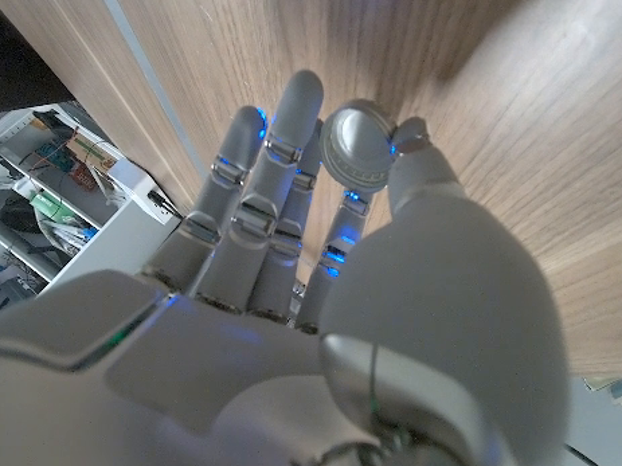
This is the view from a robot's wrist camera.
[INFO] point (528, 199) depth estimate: 15.1 cm.
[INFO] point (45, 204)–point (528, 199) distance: 208.9 cm.
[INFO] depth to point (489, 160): 14.8 cm.
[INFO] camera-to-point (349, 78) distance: 16.1 cm.
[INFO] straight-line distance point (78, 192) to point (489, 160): 222.2 cm.
